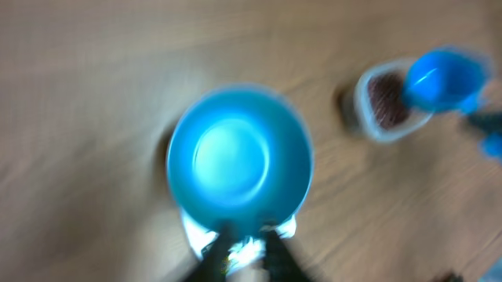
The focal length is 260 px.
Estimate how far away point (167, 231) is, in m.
0.336
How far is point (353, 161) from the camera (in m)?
0.465
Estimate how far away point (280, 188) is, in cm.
32.8
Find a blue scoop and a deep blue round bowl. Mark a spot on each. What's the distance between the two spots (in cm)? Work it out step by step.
Blue scoop: at (449, 74), depth: about 37.9 cm
Deep blue round bowl: at (241, 151), depth: about 34.6 cm
Difference across the image: about 33.1 cm
Depth difference = 37.9 - 34.6 = 3.3 cm
Total distance = sqrt(difference across the image^2 + depth difference^2) = sqrt(33.1^2 + 3.3^2) = 33.3 cm
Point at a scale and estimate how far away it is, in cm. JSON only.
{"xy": [246, 250], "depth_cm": 36.1}
